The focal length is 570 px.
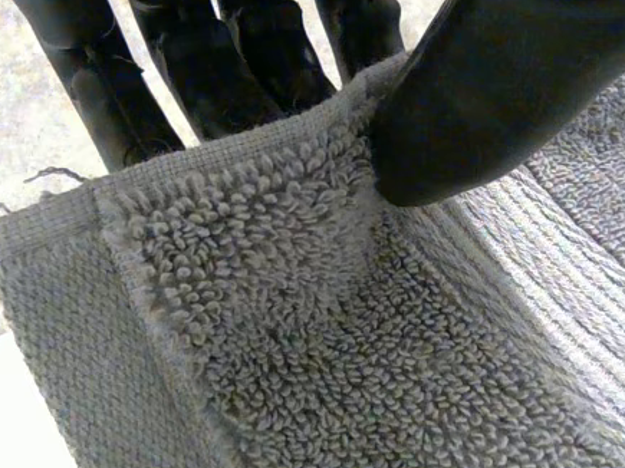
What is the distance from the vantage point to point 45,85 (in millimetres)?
493

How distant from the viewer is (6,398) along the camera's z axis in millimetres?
395

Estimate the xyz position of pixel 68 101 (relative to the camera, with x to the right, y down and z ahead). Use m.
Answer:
(-0.218, -0.119, 0.502)

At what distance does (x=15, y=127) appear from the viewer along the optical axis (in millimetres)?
490

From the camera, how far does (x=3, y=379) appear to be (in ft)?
1.39

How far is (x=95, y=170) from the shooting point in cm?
52.2

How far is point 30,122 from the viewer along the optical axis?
494 millimetres

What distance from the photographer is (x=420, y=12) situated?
621 millimetres

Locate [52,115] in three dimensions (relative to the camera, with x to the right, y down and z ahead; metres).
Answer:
(-0.230, -0.105, 0.500)

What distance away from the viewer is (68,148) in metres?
0.51

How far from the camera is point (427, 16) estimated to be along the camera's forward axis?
62.7 cm
